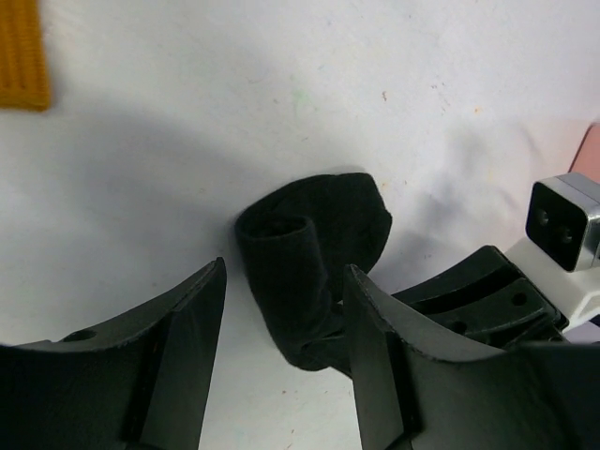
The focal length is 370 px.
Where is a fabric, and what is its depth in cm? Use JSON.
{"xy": [284, 252], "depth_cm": 17.6}
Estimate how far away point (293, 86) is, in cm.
18.0
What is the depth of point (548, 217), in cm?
20.4
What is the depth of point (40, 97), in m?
0.115
